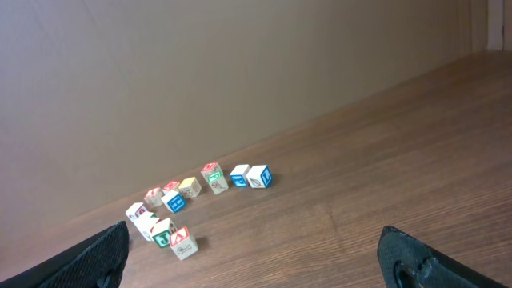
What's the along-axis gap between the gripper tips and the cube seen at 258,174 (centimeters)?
About 31.0 centimeters along the axis.
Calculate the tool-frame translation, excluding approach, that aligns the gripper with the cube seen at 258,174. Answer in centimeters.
Move 0.7 centimeters to the right and 16.2 centimeters down.
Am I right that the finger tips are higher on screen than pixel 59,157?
No.
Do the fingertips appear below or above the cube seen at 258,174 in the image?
The fingertips appear below the cube seen at 258,174 in the image.
